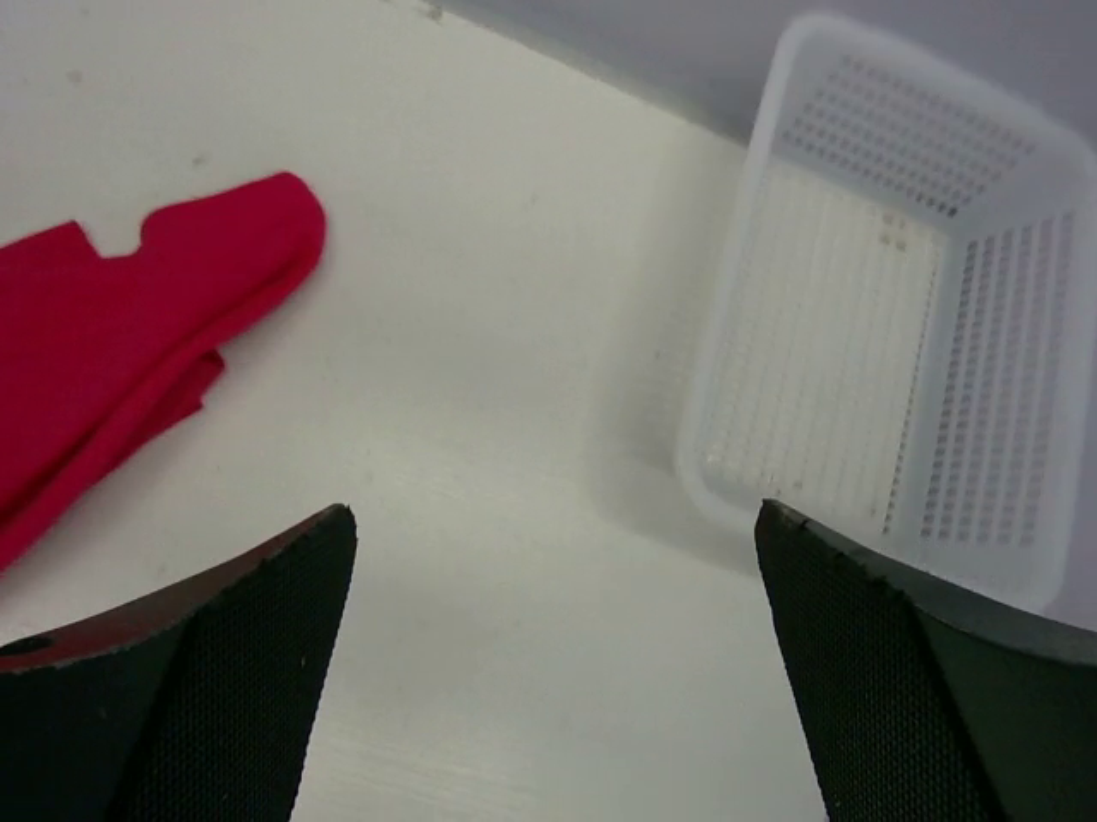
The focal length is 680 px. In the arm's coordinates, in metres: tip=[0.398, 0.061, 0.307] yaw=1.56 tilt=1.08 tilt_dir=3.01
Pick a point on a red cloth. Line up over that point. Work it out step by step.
Red cloth: pixel (108, 341)
Where the gripper would land: (460, 534)
Offset right in the picture ≈ -0.200 m
Offset up in the picture ≈ 0.103 m
Picture right, in the arm's axes = (cos(yaw), sin(yaw)) = (cos(1.56), sin(1.56)) = (0.011, 1.000)
Picture up, in the arm's axes = (-sin(yaw), cos(yaw)) = (-1.000, 0.011)
Move = offset right × picture right + offset up × picture up = -0.200 × (0.011, 1.000) + 0.103 × (-1.000, 0.011) = (-0.105, -0.199) m
Goal = tip + move = (0.398, 0.061) + (-0.105, -0.199) = (0.293, -0.138) m
Length of the move = √((-0.105)² + (-0.199)²) = 0.225 m
Lined up to begin with (within 0.02 m)? 0.225 ≥ 0.02, so no
